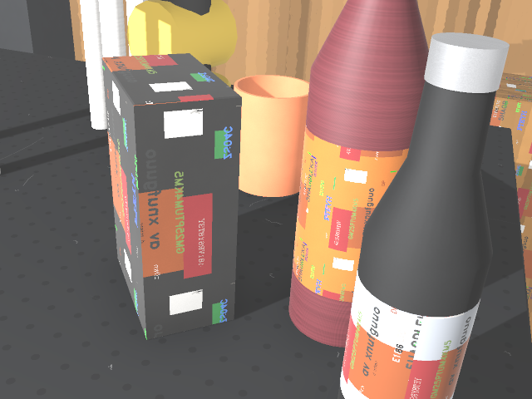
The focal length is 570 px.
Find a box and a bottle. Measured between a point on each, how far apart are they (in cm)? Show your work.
Box: at (174, 188), depth: about 35.3 cm
Bottle: at (428, 236), depth: about 24.5 cm
Offset across the image: about 12.8 cm
Depth offset = 35.3 - 24.5 = 10.8 cm
Distance = sqrt(offset across the image^2 + depth offset^2) = sqrt(12.8^2 + 10.8^2) = 16.7 cm
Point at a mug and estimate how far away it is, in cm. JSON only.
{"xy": [272, 134], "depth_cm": 56.8}
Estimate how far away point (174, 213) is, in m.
0.36
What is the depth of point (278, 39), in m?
3.18
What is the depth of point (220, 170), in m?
0.36
